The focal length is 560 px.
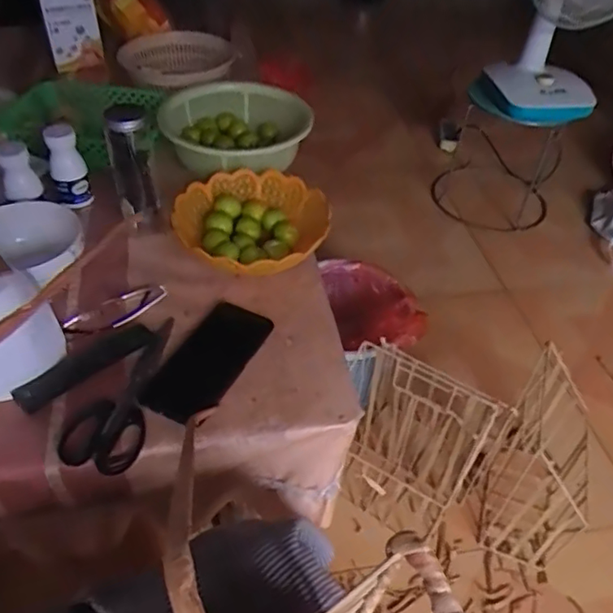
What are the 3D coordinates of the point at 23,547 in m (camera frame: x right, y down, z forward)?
(-0.316, 0.269, 0.628)

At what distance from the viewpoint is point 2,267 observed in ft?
1.694

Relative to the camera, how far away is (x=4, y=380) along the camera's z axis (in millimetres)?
563

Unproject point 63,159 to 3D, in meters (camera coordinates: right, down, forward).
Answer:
(-0.325, -0.196, 0.752)

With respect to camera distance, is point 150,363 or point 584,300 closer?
point 150,363

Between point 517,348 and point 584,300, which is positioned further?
point 584,300

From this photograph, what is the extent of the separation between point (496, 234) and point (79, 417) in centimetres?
125.1

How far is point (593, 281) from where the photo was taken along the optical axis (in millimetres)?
1371

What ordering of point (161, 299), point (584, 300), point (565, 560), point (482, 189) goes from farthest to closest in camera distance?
point (482, 189) > point (584, 300) > point (565, 560) > point (161, 299)

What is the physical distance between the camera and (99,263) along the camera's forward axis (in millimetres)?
678

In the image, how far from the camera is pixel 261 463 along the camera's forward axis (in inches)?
23.17

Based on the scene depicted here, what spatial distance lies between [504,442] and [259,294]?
532mm

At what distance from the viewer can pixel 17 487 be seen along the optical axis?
532 mm

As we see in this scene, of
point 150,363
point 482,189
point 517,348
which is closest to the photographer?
point 150,363

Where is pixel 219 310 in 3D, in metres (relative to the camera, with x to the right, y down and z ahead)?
(-0.104, 0.005, 0.673)

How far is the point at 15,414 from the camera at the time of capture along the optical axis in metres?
0.559

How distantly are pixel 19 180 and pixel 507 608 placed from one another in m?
0.937

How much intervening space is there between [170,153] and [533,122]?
912 millimetres

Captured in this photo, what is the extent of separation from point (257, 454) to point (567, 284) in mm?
1057

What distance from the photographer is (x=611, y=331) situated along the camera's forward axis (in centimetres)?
124.7

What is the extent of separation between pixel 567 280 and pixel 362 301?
24.41 inches

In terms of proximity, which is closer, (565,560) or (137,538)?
(137,538)

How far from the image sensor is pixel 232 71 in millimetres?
1091
